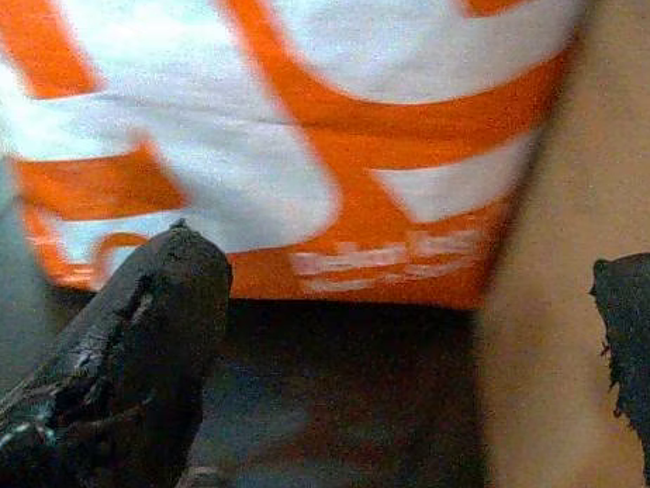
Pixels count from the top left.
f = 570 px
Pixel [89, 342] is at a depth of seven centimetres.
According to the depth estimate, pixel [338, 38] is twenty-two centimetres from the camera.
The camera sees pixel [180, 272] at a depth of eight centimetres.
